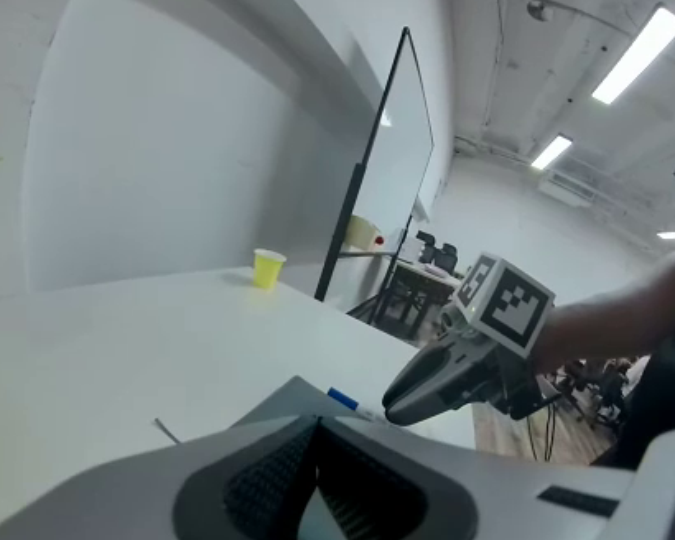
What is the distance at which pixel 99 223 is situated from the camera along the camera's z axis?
0.402 metres

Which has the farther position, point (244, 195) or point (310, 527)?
point (244, 195)

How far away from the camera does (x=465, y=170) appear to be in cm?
461.7

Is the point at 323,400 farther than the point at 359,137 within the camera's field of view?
No

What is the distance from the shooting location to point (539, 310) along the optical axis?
0.181 metres

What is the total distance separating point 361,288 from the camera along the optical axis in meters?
2.644

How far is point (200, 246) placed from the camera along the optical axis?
691 millimetres

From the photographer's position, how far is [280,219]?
100.5cm

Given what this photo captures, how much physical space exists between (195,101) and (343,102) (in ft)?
2.430

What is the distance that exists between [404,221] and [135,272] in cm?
160.7

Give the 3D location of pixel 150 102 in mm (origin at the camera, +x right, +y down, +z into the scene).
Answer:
(-396, -385, 411)

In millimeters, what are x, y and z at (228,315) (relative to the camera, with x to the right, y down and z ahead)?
(-180, 73, 378)

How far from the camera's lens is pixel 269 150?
802mm

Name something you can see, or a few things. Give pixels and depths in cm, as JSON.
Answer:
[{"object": "notebook", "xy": [279, 407], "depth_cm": 21.8}]

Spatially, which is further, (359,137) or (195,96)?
(359,137)

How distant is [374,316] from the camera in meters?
2.786

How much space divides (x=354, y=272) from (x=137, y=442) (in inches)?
83.84

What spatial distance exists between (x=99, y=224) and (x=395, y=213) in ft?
4.455
